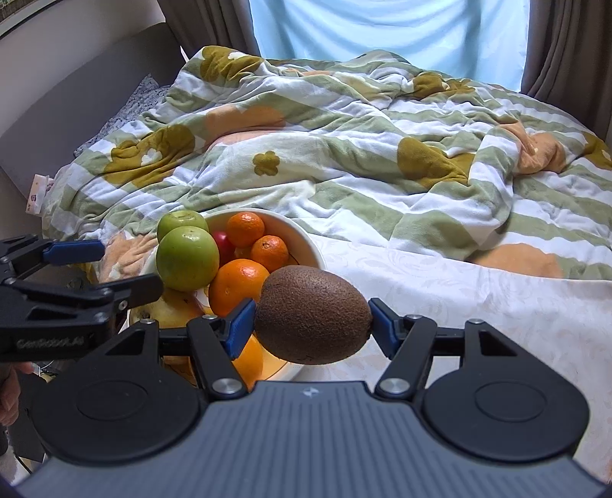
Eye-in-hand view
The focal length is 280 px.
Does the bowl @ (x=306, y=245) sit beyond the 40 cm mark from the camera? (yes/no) No.
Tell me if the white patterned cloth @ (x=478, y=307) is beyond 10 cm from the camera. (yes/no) Yes.
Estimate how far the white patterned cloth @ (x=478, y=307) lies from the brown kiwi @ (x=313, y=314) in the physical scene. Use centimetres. 17.6 cm.
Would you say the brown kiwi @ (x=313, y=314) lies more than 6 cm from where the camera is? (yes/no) Yes.
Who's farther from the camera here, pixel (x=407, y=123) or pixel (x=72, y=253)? Pixel (x=407, y=123).
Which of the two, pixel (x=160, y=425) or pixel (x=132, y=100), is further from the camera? Pixel (x=132, y=100).
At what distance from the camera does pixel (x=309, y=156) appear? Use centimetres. 60.7 cm.
